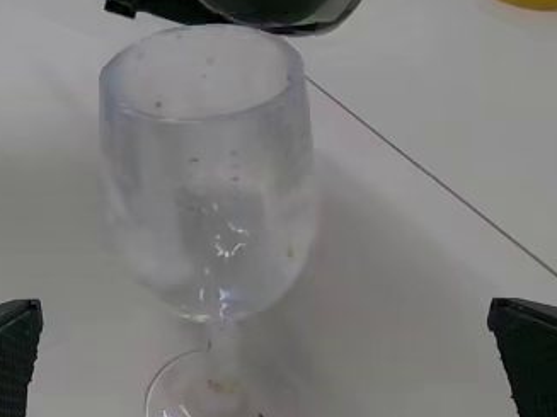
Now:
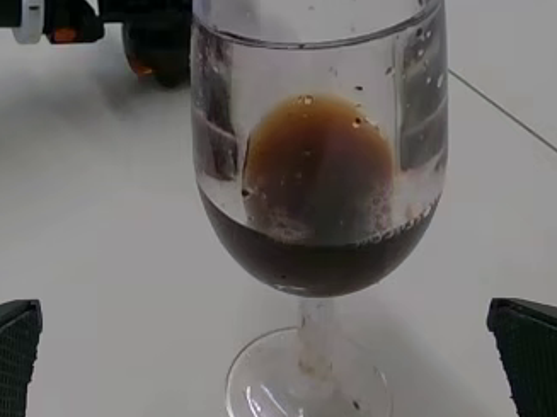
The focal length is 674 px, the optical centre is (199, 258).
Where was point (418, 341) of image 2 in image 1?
[317, 357]
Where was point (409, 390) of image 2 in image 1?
[309, 402]
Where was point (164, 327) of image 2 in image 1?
[88, 353]
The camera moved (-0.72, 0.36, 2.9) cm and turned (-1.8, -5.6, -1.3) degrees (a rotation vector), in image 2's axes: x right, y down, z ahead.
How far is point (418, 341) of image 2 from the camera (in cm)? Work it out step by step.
Match in image 1: (317, 357)
Lens distortion: small
With the camera's turn undone = (317, 357) rotated by (1.8, 5.6, 1.3) degrees = (384, 341)
Disparity in x = 384 − 418 = -34 px
Pixels from centre = 384 − 199 = 185 px
Depth = (focal length × move right − pixels from centre × move ahead) ÷ disparity = (674 × (-0.72) − 185 × 2.9) ÷ (-34) = (-485.28 − 536.5) ÷ (-34) = -1021.78 ÷ (-34) = 30.1 cm
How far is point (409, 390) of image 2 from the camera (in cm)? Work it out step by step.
Match in image 1: (309, 402)
Lens distortion: small
With the camera's turn undone = (309, 402) rotated by (1.8, 5.6, 1.3) degrees = (374, 386)
Disparity in x = 374 − 409 = -35 px
Pixels from centre = 374 − 199 = 175 px
Depth = (focal length × move right − pixels from centre × move ahead) ÷ disparity = (674 × (-0.72) − 175 × 2.9) ÷ (-35) = (-485.28 − 507.5) ÷ (-35) = -992.78 ÷ (-35) = 28.4 cm
